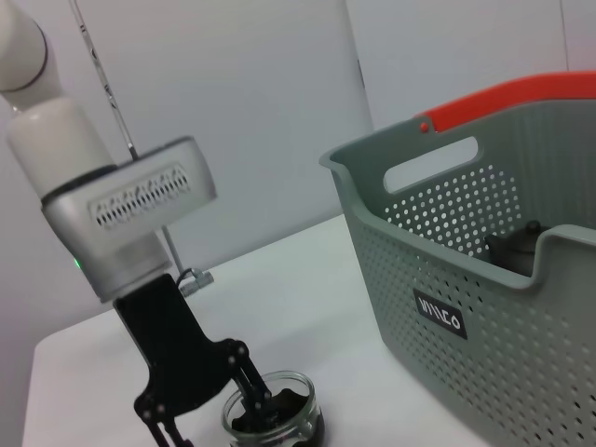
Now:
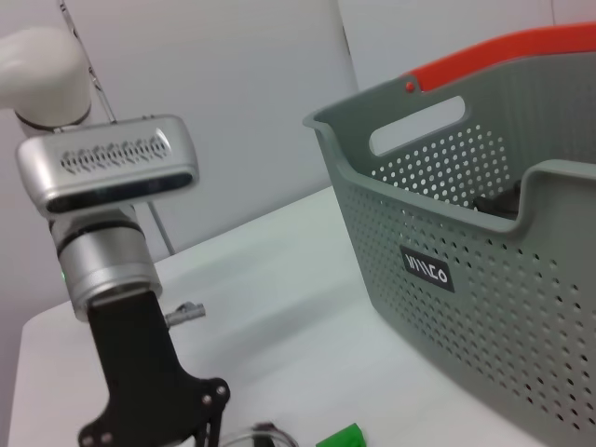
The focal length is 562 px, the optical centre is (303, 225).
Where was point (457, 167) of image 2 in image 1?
[469, 205]
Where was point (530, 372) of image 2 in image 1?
[540, 422]
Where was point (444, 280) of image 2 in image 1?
[457, 327]
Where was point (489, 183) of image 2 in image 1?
[500, 222]
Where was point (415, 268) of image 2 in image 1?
[428, 312]
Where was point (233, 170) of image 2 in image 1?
[246, 197]
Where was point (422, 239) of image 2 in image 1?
[436, 285]
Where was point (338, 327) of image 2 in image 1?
[348, 362]
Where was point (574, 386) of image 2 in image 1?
[584, 440]
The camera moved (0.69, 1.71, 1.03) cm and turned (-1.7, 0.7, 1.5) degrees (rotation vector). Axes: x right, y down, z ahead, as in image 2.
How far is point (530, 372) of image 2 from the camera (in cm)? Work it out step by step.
In image 1: (540, 422)
Lens distortion: small
Without the rotation = (540, 422) rotated by (1.7, -0.7, -1.5) degrees = (534, 396)
Disparity in y = 396 − 372 = 24 px
Pixels from centre = 396 − 225 = 171 px
Depth = (focal length × move down − pixels from centre × move ahead) / disparity = (562 × 1.71 − 171 × 1.03) / 24 = (961.02 − 176.13) / 24 = 784.89 / 24 = 32.7 cm
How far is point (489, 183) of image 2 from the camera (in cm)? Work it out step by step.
In image 1: (500, 222)
Lens distortion: small
Without the rotation = (500, 222) rotated by (1.7, -0.7, -1.5) degrees = (492, 200)
Disparity in y = 200 − 183 = 17 px
Pixels from centre = 200 − 225 = -25 px
Depth = (focal length × move down − pixels from centre × move ahead) / disparity = (562 × 1.71 − (-25) × 1.03) / 17 = (961.02 − (-25.75)) / 17 = 986.77 / 17 = 58.0 cm
